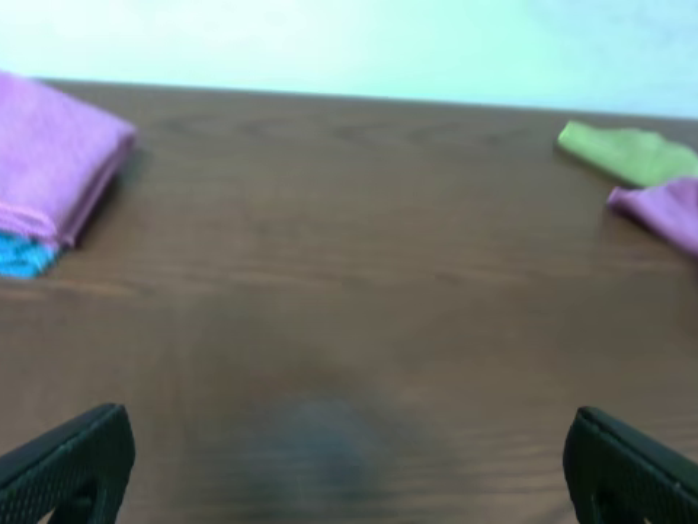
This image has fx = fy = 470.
1. In a straight line, how far is the lilac cloth at (13, 153) from the fingertips? Use mm. No need to be exact. Tell me briefly.
Looks like 373 mm.
